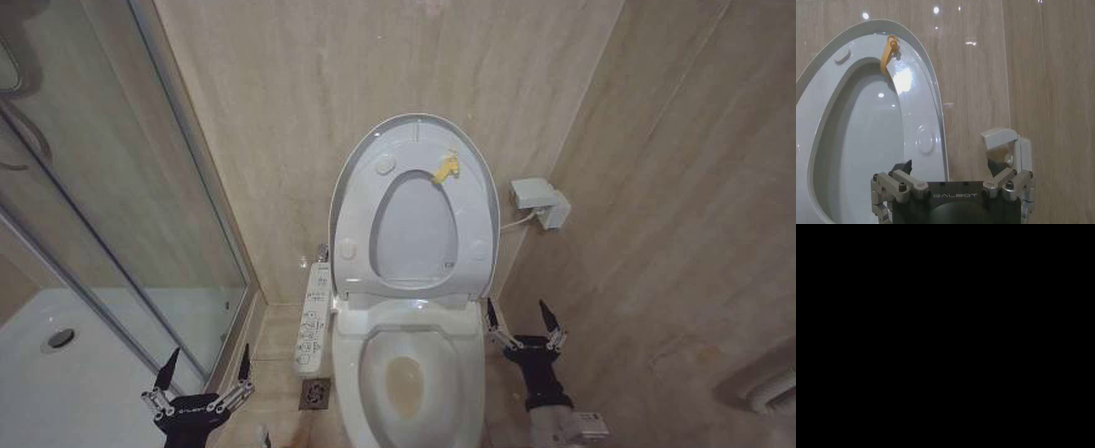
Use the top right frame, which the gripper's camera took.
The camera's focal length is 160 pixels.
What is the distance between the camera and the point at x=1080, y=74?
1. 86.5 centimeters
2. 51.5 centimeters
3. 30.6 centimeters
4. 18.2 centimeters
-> 3.
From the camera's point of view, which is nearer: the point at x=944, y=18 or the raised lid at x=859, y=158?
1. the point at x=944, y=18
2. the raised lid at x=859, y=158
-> 2.
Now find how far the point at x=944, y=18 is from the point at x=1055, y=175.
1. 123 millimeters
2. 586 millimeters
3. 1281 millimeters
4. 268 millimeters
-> 2.
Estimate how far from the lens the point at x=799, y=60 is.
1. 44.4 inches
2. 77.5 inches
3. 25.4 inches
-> 3.
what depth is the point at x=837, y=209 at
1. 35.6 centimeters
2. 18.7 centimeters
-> 1.
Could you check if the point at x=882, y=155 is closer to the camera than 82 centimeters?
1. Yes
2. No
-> 1.
